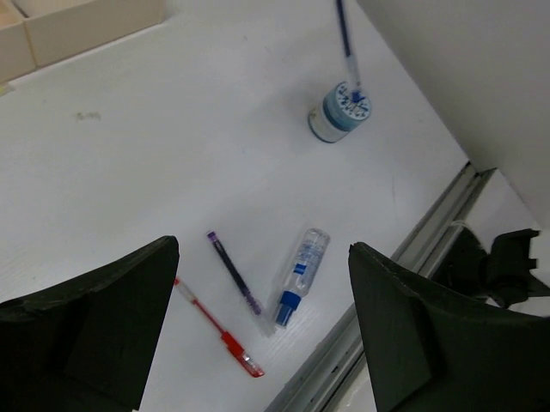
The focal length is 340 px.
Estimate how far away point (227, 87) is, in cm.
46.9
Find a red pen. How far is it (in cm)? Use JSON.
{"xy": [235, 348], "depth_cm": 37.7}
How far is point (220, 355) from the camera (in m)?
0.371
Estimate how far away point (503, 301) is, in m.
0.456
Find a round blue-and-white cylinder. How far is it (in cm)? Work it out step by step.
Pixel: (337, 115)
Edges: (317, 136), (351, 101)
Apparent span = √((351 − 317)² + (136 − 101)²) = 49 px
Physical span ≈ 7.1 cm
Depth = focal length × physical span / apparent span = 340 × 7.1 / 49 = 49.3 cm
